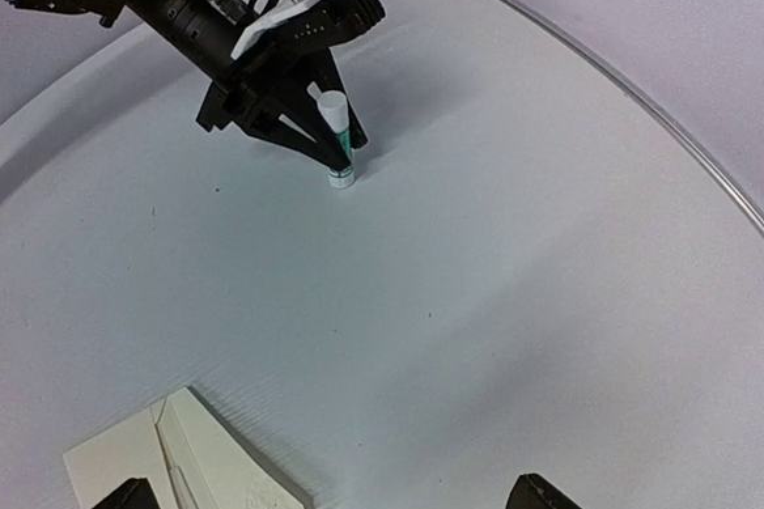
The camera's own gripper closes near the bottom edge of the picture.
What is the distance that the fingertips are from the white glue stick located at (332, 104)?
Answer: 9.8 in.
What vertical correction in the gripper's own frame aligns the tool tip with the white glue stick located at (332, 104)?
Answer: Up by 2.6 in.
